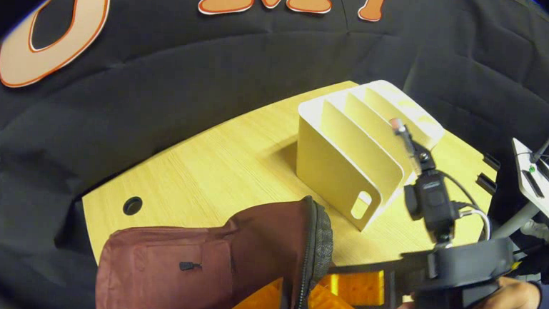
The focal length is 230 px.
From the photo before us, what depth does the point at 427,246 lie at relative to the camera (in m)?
0.377

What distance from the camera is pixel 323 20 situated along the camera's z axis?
1.763ft

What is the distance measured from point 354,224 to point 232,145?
0.387 meters

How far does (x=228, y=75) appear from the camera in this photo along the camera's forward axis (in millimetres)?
541

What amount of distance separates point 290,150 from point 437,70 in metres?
1.026

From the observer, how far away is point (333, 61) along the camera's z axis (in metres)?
0.748

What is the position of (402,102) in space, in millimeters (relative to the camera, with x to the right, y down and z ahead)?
(339, -175, 540)

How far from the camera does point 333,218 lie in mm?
440

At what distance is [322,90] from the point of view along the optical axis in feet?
2.818

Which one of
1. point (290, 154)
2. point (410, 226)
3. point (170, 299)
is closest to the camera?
point (170, 299)

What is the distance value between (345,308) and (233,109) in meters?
0.651

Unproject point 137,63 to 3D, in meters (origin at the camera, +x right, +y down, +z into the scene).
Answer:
(-0.265, -0.216, 0.357)

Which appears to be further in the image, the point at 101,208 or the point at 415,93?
the point at 415,93

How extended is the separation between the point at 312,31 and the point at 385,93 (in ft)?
0.936

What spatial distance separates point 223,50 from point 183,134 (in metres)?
0.281

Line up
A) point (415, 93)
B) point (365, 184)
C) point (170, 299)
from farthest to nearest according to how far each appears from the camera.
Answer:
point (415, 93) > point (365, 184) > point (170, 299)

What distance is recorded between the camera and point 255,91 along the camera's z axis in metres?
0.662

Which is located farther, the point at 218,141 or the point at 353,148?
the point at 218,141

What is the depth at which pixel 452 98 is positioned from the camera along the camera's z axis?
0.978 meters

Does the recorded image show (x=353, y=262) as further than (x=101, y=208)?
No

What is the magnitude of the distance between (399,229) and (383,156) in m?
0.190

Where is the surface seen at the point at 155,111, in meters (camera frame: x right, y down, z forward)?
(-0.274, -0.123, 0.476)

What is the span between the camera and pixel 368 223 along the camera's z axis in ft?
1.285
